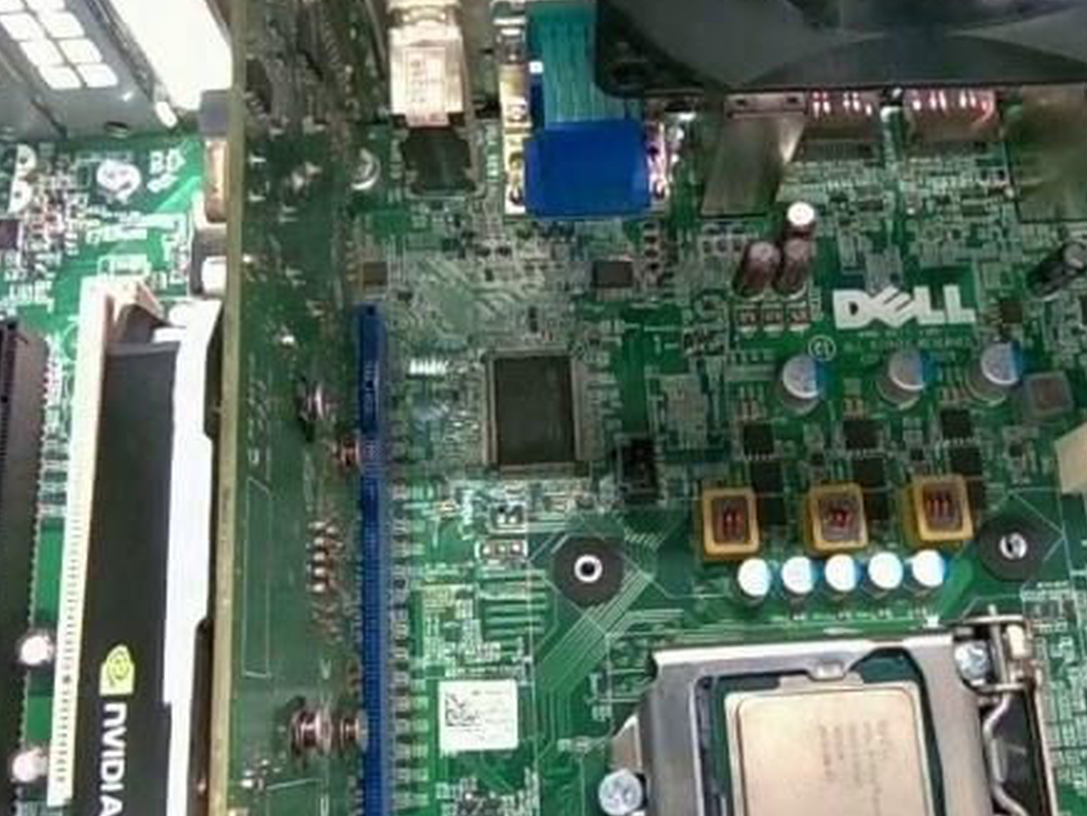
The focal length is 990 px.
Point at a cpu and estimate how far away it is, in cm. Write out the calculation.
Pixel: (834, 782)
Endpoints: (734, 787), (925, 769)
Span in the image = √((925 - 734)² + (787 - 769)²) = 192 px
Actual span ≈ 3.1 cm
Depth = focal length · actual span / span in the image = 990 · 3.1 / 192 = 16.0 cm
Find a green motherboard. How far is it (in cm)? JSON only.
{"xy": [610, 279], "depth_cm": 18.1}
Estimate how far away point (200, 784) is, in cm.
9.4
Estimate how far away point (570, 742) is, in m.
0.16
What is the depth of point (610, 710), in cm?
16.6
